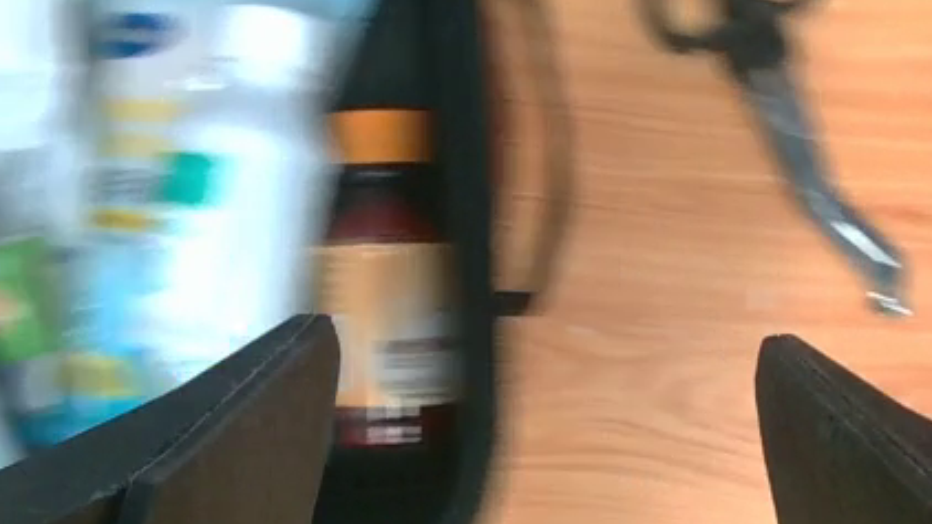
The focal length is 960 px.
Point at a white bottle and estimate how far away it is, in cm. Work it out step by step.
Position in the image: (246, 184)
Endpoints: (163, 185), (326, 213)
Size in pixels = √((326 - 163)² + (213 - 185)²) = 165 px
Actual size ≈ 5.0 cm
Depth = focal length · actual size / size in pixels = 960 · 5.0 / 165 = 29.1 cm
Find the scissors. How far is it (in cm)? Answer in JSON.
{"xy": [747, 40], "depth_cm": 33.6}
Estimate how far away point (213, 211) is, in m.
0.269
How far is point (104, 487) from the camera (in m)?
0.082
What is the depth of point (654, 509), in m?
0.333
